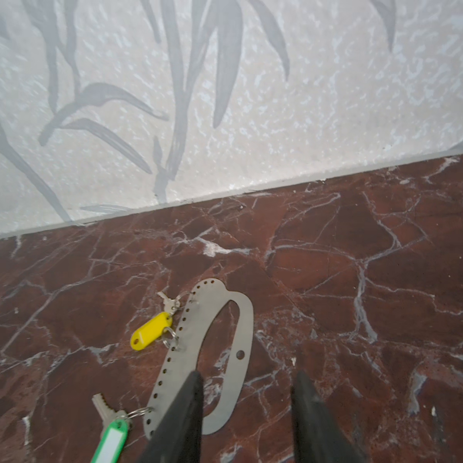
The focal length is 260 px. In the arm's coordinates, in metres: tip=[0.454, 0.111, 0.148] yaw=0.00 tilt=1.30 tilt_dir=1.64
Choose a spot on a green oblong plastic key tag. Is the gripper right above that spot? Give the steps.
Green oblong plastic key tag: at (115, 435)
Where the gripper would land: (289, 456)
Error right in the picture ≈ -0.145 m
Error up in the picture ≈ 0.019 m
Picture right, in the arm's axes = (cos(yaw), sin(yaw)) = (cos(0.00), sin(0.00)) = (1.000, 0.000)
Picture up, in the arm's axes = (-sin(yaw), cos(yaw)) = (0.000, 1.000)
Move = error right * picture right + error up * picture up = -0.145 * (1.000, 0.000) + 0.019 * (0.000, 1.000) = (-0.145, 0.019) m
New position = tip + move = (0.454, 0.111) + (-0.145, 0.019) = (0.309, 0.130) m
Length of the move = sqrt((-0.145)^2 + 0.019^2) = 0.146 m
Lined up (within 0.02 m)? 0.146 >= 0.02, so no
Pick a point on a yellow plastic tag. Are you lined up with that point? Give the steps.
Yellow plastic tag: at (149, 332)
Where the gripper would land: (289, 456)
Error right in the picture ≈ -0.133 m
Error up in the picture ≈ 0.102 m
Picture right, in the arm's axes = (cos(yaw), sin(yaw)) = (cos(0.00), sin(0.00)) = (1.000, 0.000)
Picture up, in the arm's axes = (-sin(yaw), cos(yaw)) = (0.000, 1.000)
Move = error right * picture right + error up * picture up = -0.133 * (1.000, 0.000) + 0.102 * (0.000, 1.000) = (-0.133, 0.102) m
New position = tip + move = (0.454, 0.111) + (-0.133, 0.102) = (0.321, 0.213) m
Length of the move = sqrt((-0.133)^2 + 0.102^2) = 0.168 m
Lined up (within 0.02 m)? 0.168 >= 0.02, so no
